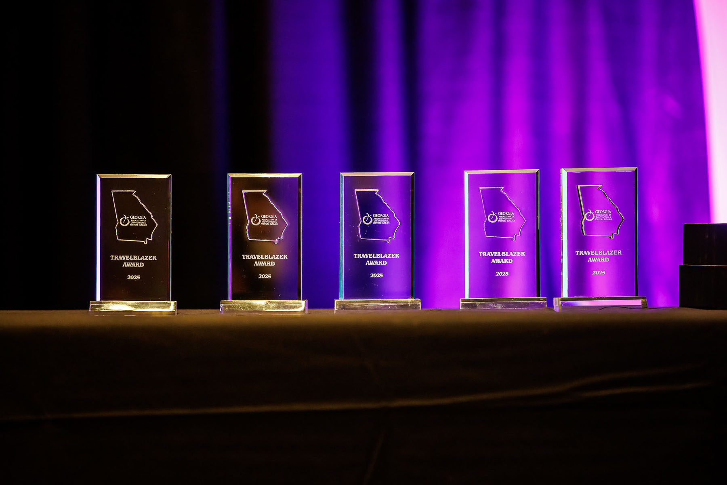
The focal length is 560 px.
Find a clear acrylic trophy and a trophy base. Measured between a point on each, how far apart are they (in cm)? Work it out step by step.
Clear acrylic trophy: at (598, 239), depth ≈ 76.5 cm
Trophy base: at (598, 302), depth ≈ 74.9 cm
Gap in the image plane ≈ 8.6 cm
Depth gap = 76.5 − 74.9 = 1.6 cm
Distance = √(gap in the image plane² + depth gap²) = √(8.6² + 1.6²) = 8.7 cm
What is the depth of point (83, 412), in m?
0.653
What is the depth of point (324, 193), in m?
0.967
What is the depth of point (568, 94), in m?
0.976
